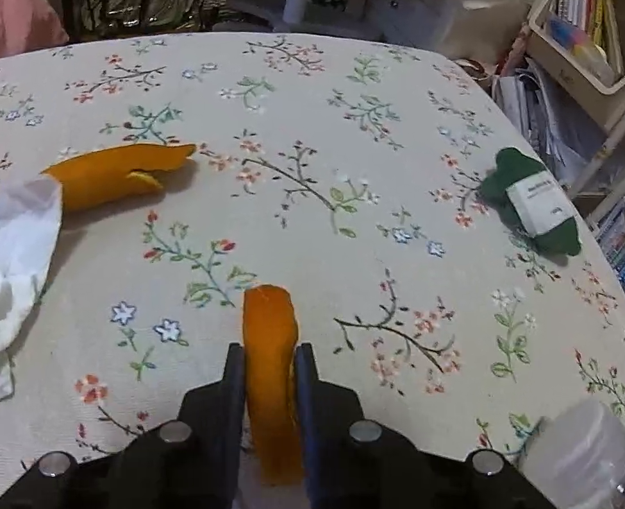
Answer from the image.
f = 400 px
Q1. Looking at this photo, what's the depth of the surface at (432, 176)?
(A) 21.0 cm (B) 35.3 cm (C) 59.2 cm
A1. (A)

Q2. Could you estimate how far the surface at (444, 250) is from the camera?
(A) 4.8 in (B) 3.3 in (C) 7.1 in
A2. (C)

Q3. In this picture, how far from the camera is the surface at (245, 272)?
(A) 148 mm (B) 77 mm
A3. (A)

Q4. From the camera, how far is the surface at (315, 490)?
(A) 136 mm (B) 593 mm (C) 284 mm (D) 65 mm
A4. (D)

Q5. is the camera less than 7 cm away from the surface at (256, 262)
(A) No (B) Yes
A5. (A)

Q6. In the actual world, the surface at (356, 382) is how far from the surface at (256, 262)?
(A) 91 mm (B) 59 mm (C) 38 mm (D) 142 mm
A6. (B)

